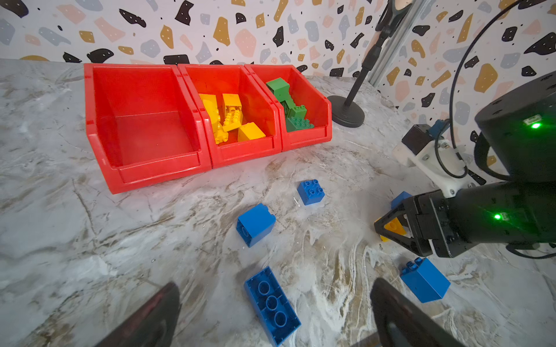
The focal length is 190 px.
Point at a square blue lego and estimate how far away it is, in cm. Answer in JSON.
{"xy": [421, 276], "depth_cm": 25.4}
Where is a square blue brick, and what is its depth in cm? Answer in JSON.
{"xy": [255, 222], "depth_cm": 24.5}
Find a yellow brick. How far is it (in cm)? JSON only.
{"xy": [250, 132], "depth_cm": 33.6}
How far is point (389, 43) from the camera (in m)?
0.65
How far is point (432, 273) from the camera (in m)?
0.26
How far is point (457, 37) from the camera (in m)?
0.53
